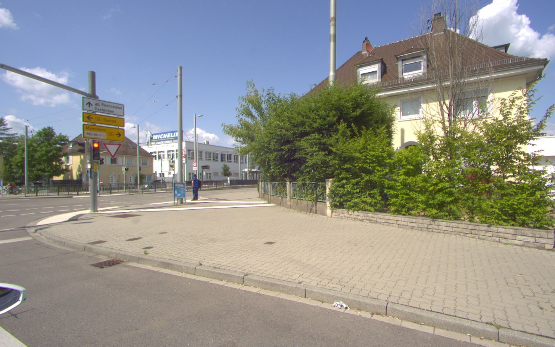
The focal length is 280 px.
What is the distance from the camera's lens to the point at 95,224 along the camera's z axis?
361 inches

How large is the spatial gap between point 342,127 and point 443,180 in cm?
342

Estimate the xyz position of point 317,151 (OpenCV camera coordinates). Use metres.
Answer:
(1.40, -0.92, 9.97)

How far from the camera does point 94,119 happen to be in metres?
13.1

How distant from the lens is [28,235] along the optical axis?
8.14 m

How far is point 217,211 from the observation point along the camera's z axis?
40.1 feet

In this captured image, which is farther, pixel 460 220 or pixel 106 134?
pixel 106 134

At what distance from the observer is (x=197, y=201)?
62.2 feet

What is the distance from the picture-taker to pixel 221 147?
76.3 metres

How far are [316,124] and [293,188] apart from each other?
342cm

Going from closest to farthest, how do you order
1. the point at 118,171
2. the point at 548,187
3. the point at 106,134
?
the point at 548,187 < the point at 106,134 < the point at 118,171

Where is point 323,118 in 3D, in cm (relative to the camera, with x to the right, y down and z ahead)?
(157, -202, 984)

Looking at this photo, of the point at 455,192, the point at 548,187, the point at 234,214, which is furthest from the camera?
the point at 234,214

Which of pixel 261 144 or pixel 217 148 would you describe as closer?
pixel 261 144

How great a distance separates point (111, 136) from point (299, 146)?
30.6 ft

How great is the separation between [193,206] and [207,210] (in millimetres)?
2197

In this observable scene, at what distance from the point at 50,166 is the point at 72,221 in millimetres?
41301

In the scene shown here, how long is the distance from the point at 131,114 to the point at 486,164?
1444 cm

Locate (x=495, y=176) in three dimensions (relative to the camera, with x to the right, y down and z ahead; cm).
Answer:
(442, -4, 577)

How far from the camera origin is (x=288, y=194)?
12606mm

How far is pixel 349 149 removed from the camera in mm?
8585

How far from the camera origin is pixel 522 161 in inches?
221

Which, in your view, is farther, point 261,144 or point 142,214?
point 261,144
